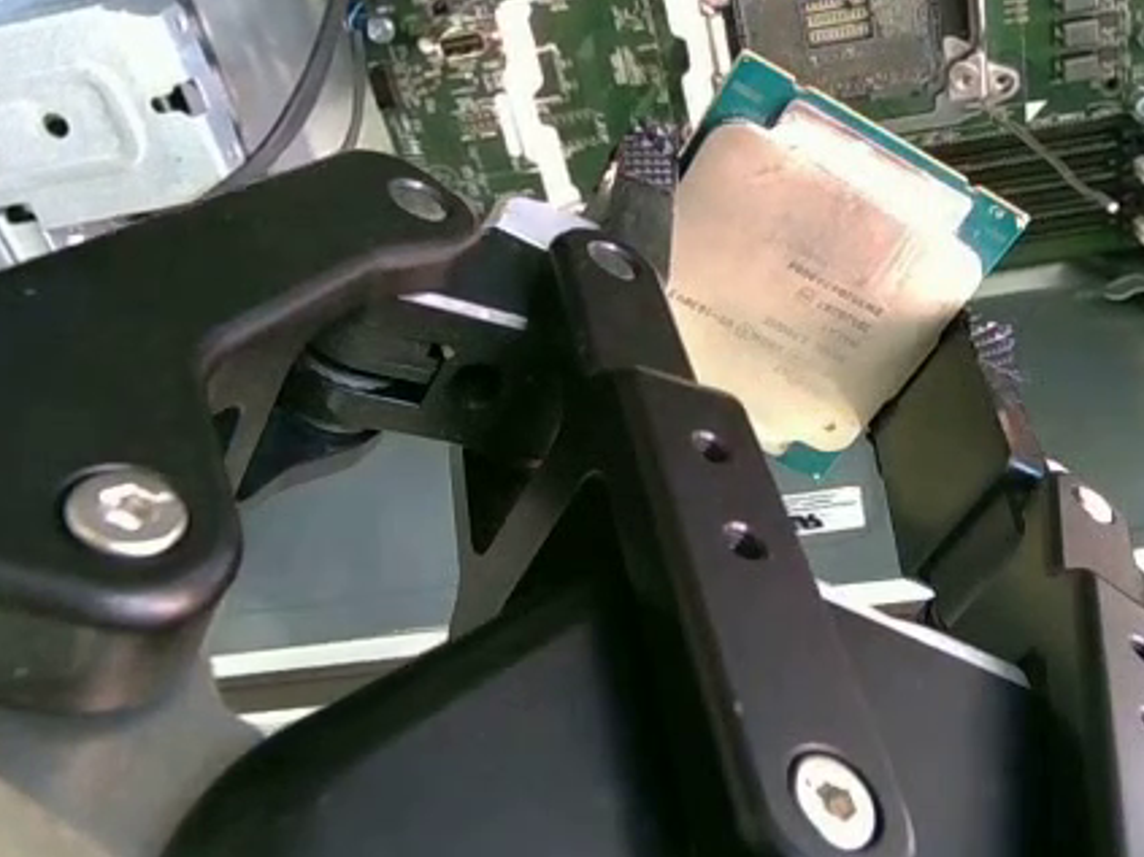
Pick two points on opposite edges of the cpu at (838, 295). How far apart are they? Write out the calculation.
True size: about 4.1 cm
Opposite edges: (673, 196), (928, 350)
Size in pixels = sqrt((928 - 673)^2 + (350 - 196)^2) = 298 px
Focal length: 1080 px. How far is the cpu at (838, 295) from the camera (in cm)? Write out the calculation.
Distance = focal length * true size / size in pixels = 1080 * 4.1 / 298 = 14.9 cm
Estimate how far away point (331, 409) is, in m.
0.099
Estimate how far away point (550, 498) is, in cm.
9.4
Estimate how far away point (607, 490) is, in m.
0.086
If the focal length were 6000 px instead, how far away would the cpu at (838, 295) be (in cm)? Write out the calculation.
Distance = focal length * true size / size in pixels = 6000 * 4.1 / 298 = 82.6 cm
